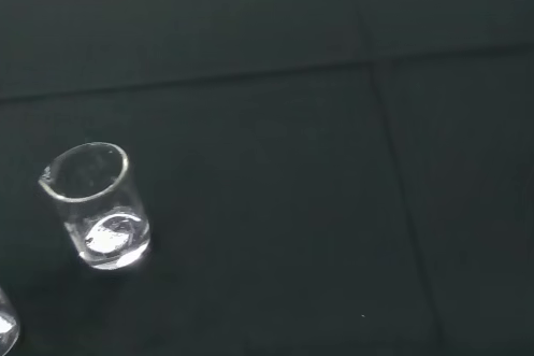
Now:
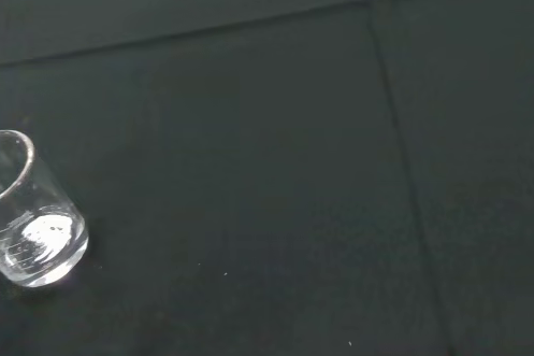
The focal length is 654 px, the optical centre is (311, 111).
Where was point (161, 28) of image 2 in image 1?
[198, 71]
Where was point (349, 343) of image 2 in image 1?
[361, 320]
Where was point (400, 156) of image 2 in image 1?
[398, 185]
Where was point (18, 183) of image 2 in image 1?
[115, 185]
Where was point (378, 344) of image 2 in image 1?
[383, 321]
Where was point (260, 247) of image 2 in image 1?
[289, 248]
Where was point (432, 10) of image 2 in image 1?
[422, 74]
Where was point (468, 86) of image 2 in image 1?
[451, 136]
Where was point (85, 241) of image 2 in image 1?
[148, 237]
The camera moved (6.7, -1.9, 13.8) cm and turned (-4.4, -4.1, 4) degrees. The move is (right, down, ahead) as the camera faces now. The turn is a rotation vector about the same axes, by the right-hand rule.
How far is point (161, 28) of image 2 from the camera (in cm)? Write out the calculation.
In image 1: (198, 71)
Lens distortion: small
Without the rotation = (198, 71) rotated by (4.4, 4.1, -4) degrees = (241, 27)
Shift in x = 241 - 161 = 80 px
Pixels from centre = 241 - 311 = -70 px
Depth = (focal length * move right - pixels from centre * move ahead) / shift = (654 * 6.7 - (-70) * 13.8) / 80 = (4381.8 - (-966)) / 80 = 5347.8 / 80 = 66.8 cm
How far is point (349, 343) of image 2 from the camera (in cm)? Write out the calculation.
In image 1: (361, 320)
Lens distortion: small
Without the rotation = (361, 320) rotated by (4.4, 4.1, -4) degrees = (419, 262)
Shift in y = 262 - 343 = -81 px
Pixels from centre = 262 - 111 = 151 px
Depth = (focal length * move down - pixels from centre * move ahead) / shift = (654 * (-1.9) - 151 * 13.8) / (-81) = (-1242.6 - 2083.8) / (-81) = -3326.4 / (-81) = 41.1 cm
